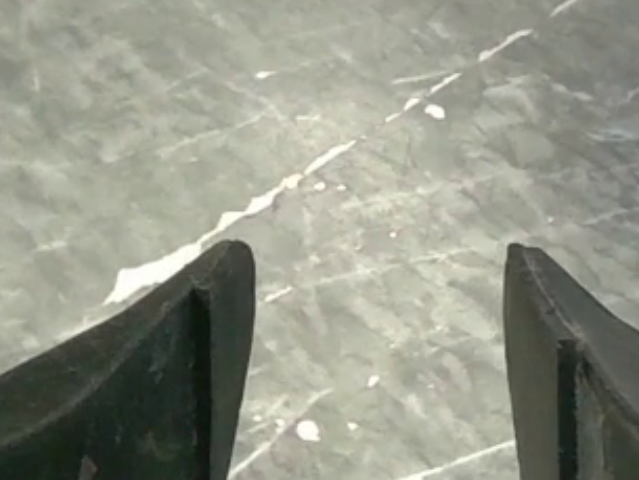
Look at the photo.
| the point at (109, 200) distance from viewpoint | 14.5 in |
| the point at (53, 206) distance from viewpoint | 14.5 in |
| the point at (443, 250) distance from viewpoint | 14.1 in |
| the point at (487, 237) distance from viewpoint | 14.1 in |
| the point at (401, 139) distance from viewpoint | 14.9 in |
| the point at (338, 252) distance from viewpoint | 14.1 in |
